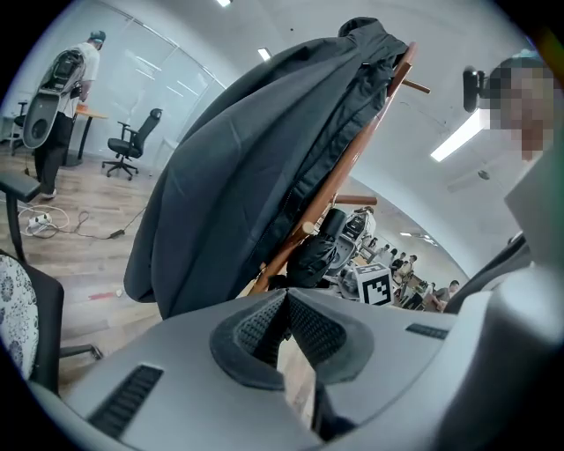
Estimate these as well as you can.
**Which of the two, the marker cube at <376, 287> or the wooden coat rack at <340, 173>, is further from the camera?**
The wooden coat rack.

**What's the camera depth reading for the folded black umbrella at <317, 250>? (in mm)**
222 millimetres.

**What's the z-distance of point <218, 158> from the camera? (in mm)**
109 millimetres.

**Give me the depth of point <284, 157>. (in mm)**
168 millimetres.

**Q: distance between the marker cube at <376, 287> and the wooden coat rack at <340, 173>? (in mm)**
211 millimetres.

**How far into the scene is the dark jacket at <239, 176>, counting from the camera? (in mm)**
155 millimetres.

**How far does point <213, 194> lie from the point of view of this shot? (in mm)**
135 millimetres.

